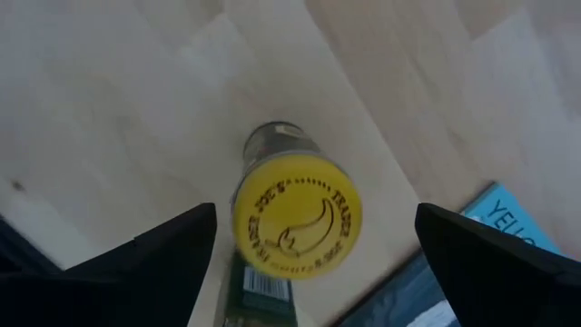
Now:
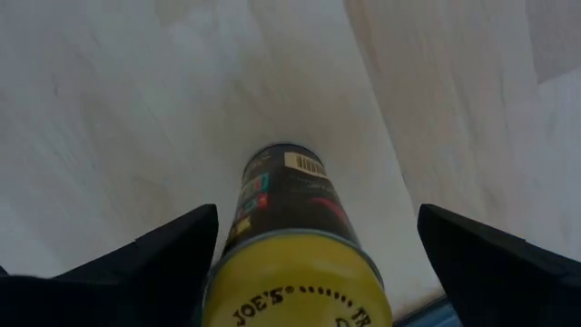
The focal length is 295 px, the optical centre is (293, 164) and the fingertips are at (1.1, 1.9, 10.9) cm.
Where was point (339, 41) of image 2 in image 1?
[309, 34]
